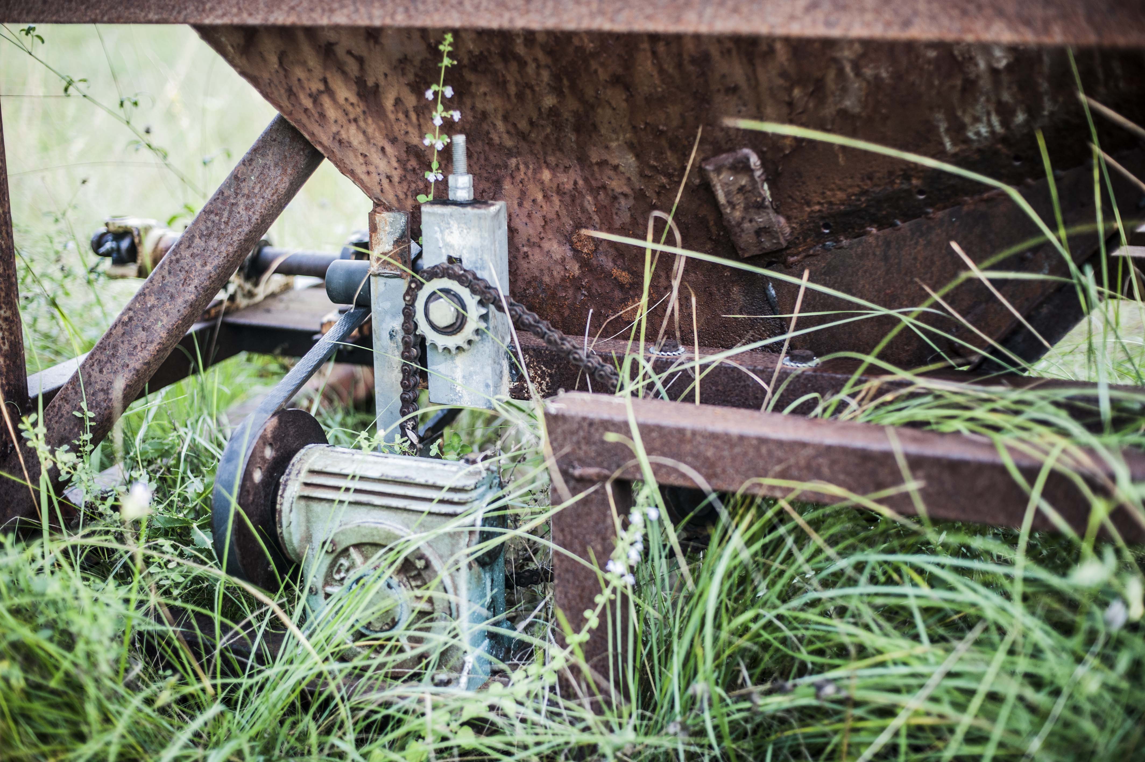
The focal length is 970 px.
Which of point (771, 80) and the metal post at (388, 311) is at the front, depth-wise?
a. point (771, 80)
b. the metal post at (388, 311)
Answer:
a
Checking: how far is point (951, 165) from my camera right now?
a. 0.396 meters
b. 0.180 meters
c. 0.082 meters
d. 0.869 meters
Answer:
d
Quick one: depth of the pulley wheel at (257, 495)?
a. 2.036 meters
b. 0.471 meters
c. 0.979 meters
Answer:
c
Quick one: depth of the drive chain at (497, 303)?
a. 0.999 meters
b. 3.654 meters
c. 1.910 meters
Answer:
a
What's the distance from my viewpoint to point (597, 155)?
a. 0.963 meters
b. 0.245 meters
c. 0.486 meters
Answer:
a
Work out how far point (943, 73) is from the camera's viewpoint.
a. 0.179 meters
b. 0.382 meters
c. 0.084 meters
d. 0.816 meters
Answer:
d
